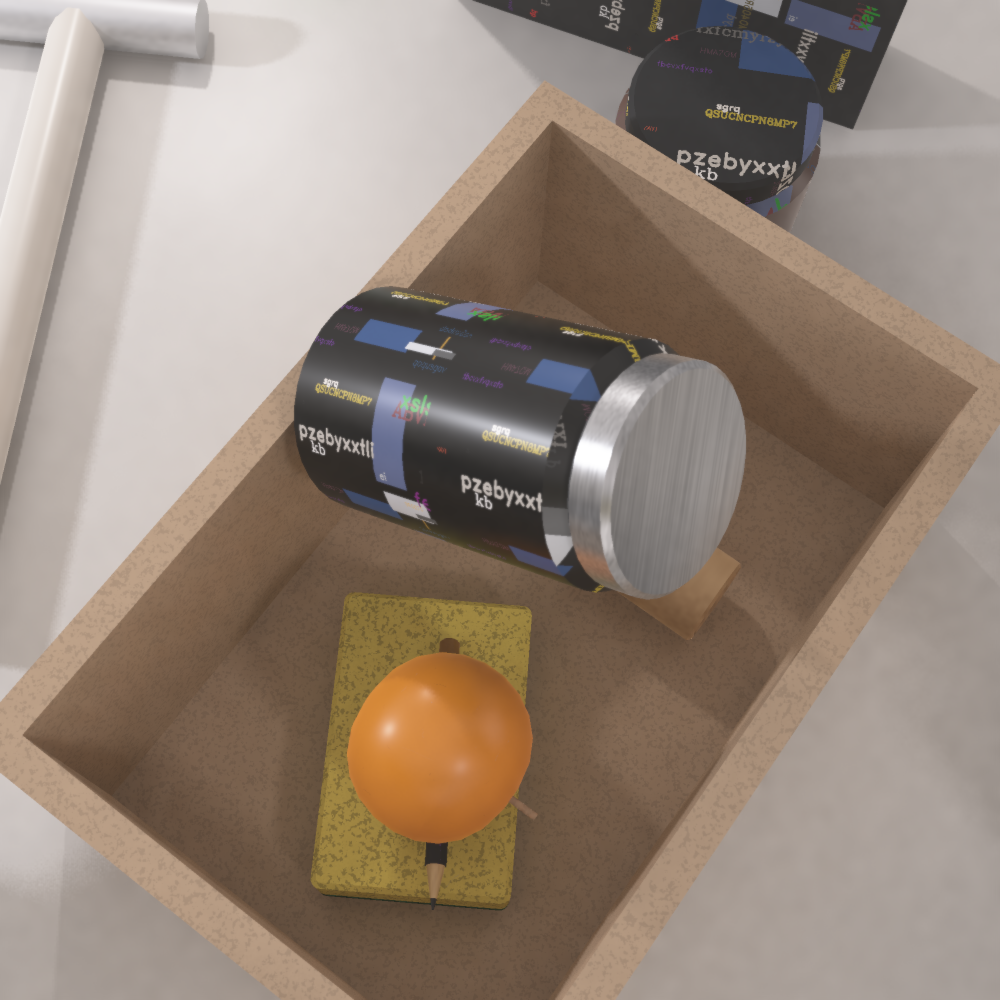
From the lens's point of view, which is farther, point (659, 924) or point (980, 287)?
point (980, 287)

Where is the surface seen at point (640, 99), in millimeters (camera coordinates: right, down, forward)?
(53, -151, 548)

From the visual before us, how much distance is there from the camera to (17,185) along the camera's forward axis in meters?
0.615

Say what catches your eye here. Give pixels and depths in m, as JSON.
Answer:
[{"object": "jar", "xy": [523, 438], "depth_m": 0.402}]

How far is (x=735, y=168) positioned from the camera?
538 millimetres

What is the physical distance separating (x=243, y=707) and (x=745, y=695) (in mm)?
195

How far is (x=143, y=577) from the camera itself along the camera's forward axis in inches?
17.94

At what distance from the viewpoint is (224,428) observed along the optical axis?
604mm

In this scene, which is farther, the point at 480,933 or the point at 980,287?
the point at 980,287

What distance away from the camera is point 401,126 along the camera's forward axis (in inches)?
25.88

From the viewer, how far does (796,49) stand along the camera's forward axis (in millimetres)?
628

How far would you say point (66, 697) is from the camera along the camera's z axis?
0.450 m

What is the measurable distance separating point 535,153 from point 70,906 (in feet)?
1.067

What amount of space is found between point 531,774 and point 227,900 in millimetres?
160

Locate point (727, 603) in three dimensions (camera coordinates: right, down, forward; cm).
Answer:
(9.1, 4.1, 57.9)

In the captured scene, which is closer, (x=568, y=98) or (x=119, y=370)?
(x=568, y=98)

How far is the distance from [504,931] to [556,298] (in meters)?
0.263

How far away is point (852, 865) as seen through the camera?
547 millimetres
